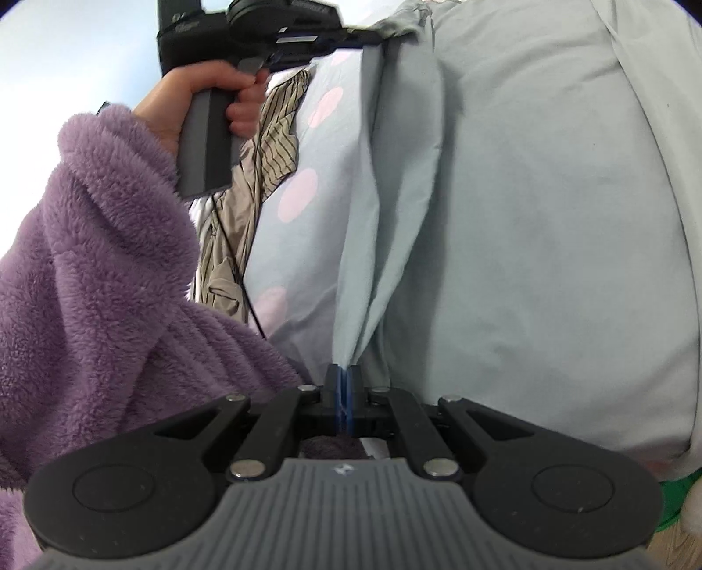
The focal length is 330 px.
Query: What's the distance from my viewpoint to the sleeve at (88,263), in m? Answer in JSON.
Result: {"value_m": 0.119}
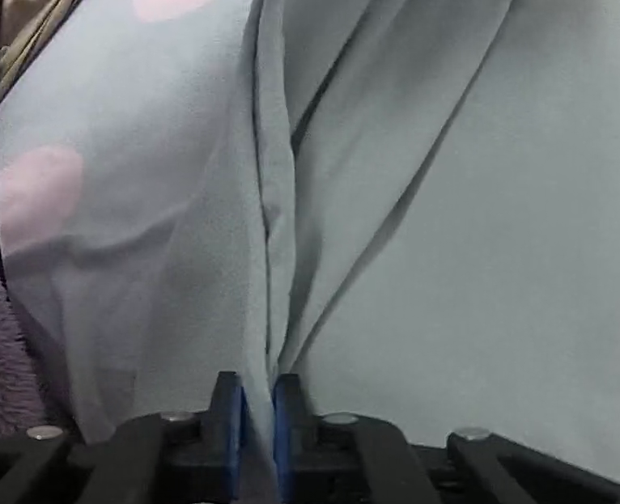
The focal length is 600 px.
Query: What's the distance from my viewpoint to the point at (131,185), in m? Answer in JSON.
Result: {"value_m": 0.233}
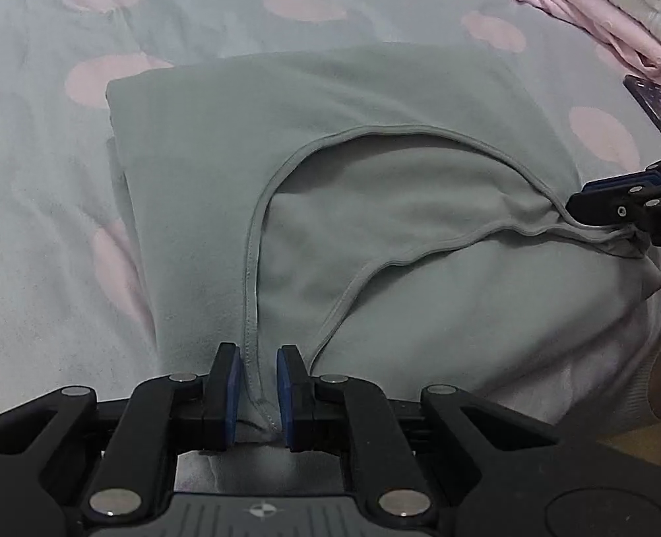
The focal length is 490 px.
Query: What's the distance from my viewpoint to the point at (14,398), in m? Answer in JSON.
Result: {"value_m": 0.155}
